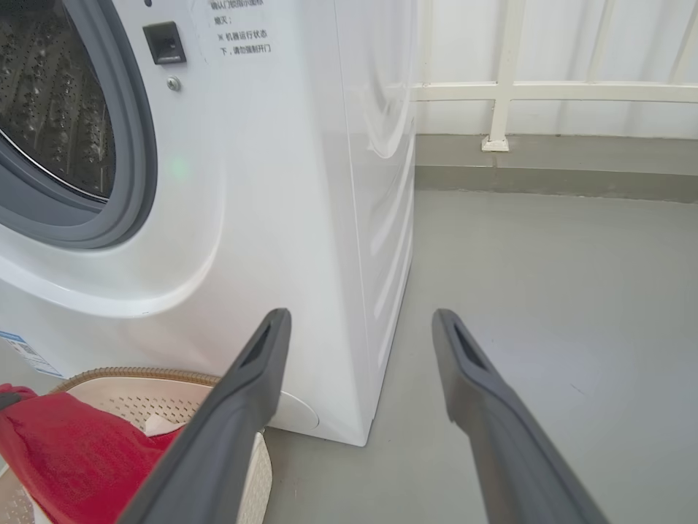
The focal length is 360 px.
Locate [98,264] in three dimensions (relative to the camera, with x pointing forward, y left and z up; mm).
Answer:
(367, 261, -3)

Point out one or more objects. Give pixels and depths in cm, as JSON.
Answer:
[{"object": "white railing", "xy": [540, 93], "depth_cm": 85.4}, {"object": "drum", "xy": [28, 93], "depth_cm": 45.9}]

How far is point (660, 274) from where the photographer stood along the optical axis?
64.9cm

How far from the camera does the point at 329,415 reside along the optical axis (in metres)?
0.399

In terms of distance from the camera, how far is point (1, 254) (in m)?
0.406

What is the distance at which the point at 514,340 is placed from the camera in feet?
1.883

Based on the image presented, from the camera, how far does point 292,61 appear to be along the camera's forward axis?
0.573 feet

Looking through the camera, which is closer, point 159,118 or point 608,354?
point 159,118

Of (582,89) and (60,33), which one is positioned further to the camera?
(582,89)

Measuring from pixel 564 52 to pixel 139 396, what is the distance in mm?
1113

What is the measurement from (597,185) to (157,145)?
3.146 feet

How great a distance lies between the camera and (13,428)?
283mm

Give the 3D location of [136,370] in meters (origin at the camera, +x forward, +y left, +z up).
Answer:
(0.424, 0.255, -0.129)

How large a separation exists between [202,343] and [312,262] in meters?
0.189

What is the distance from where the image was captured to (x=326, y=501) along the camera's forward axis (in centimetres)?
42.1

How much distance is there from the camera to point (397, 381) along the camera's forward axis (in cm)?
53.2

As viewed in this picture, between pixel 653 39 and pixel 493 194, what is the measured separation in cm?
49.1

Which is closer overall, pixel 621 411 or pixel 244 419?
pixel 244 419
